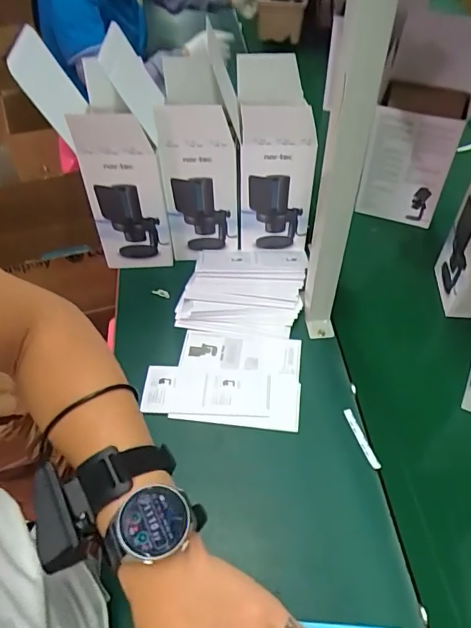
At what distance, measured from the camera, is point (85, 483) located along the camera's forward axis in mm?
356

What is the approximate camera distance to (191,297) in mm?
780

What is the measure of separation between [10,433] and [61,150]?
0.996 metres

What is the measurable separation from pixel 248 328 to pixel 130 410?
38.8cm

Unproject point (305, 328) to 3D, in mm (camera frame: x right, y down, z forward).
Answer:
(112, 22, 767)

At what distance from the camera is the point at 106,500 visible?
1.129 feet

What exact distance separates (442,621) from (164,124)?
0.806 m

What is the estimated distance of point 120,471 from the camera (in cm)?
34.7

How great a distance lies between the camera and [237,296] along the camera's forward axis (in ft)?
2.557

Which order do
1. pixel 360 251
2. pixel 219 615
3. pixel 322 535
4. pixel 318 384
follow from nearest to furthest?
pixel 219 615
pixel 322 535
pixel 318 384
pixel 360 251

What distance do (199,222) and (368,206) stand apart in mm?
360

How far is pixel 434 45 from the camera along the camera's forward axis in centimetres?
82.8

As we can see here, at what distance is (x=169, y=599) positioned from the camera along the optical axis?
0.308m

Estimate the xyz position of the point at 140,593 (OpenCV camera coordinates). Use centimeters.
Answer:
(-5.8, 17.3, 31.3)

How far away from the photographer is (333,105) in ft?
3.709

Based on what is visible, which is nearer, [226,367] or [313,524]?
[313,524]

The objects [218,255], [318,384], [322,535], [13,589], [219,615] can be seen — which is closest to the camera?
[219,615]

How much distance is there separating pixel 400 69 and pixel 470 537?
81.0 centimetres

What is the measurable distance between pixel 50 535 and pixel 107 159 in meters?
0.498

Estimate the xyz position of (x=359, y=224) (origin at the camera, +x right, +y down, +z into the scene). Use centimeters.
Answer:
(25.4, -18.4, 97.1)

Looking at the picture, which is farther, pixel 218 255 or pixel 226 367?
pixel 218 255

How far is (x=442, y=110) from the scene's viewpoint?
0.770 metres

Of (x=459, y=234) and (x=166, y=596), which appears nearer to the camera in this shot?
(x=166, y=596)
